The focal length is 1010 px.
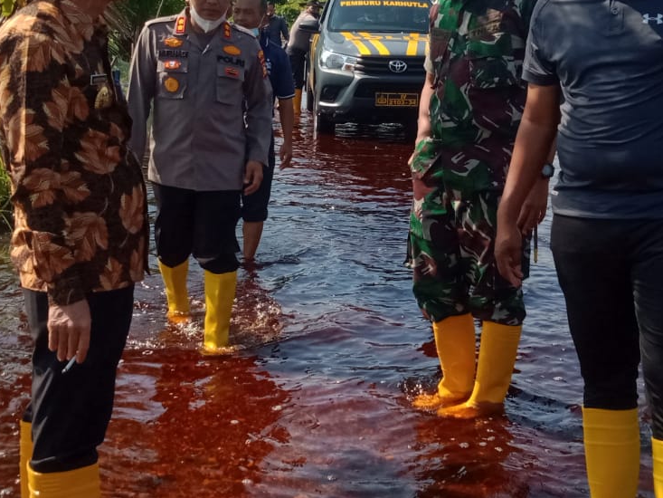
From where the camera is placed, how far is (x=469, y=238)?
14.2 feet

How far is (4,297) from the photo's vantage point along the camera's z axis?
639 centimetres

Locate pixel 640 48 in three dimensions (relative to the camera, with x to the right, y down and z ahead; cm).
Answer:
(87, -56, 283)

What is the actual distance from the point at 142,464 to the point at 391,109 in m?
10.1

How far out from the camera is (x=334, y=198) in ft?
33.2

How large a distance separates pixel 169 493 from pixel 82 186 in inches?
58.9

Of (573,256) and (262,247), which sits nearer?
(573,256)

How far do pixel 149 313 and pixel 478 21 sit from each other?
292 centimetres

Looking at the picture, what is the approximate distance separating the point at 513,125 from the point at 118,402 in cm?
220

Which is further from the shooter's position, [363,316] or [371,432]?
[363,316]

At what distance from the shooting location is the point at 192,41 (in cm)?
521

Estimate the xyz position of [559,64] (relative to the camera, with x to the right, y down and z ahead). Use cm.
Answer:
(69, -56, 304)

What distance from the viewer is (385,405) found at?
4.72 metres

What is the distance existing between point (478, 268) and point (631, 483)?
125 centimetres

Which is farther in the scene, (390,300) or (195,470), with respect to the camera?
(390,300)

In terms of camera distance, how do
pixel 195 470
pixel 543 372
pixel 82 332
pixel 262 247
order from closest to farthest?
pixel 82 332 < pixel 195 470 < pixel 543 372 < pixel 262 247

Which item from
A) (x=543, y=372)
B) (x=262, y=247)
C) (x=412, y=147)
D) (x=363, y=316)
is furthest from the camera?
(x=412, y=147)

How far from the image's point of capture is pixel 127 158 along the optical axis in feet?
9.83

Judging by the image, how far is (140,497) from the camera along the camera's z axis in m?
3.78

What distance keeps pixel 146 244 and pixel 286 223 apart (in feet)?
19.6

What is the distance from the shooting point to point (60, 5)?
2.83 metres

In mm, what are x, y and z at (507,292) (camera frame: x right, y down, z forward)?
(752, 186, 4314)

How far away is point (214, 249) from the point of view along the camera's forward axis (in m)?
5.22
